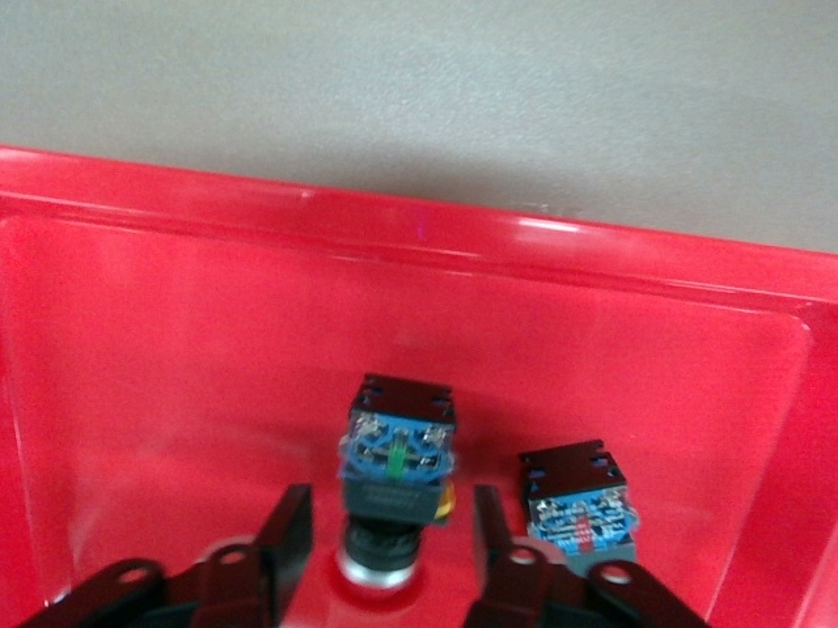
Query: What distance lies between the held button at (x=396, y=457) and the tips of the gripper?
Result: 17 mm.
